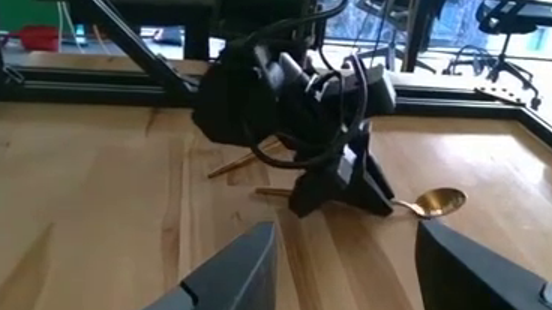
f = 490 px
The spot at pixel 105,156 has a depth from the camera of 52.1 centimetres.
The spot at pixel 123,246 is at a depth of 40.3 centimetres.
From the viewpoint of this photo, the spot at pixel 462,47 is 353.1 centimetres away.
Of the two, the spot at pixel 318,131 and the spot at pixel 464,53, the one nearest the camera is the spot at pixel 318,131.
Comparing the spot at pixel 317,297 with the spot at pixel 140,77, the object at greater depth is the spot at pixel 140,77.
